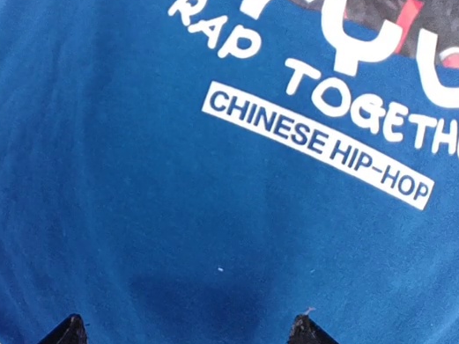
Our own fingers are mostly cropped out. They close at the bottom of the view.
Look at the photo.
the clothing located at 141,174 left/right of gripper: left
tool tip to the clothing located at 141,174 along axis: 4.7 cm
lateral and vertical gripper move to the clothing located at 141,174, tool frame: left: 1.9 cm, up: 3.8 cm
